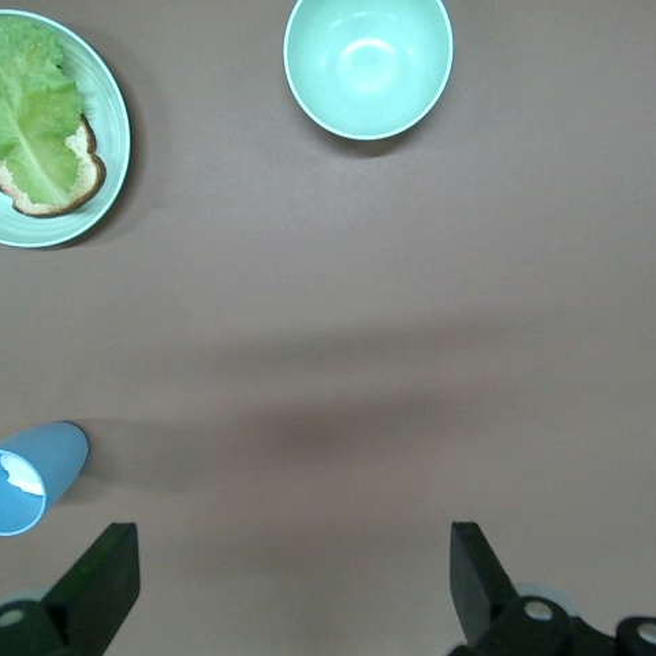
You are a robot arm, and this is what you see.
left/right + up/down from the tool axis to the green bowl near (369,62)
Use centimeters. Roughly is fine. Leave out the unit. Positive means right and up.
(4, 27)
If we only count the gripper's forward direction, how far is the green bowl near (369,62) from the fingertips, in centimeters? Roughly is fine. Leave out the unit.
32
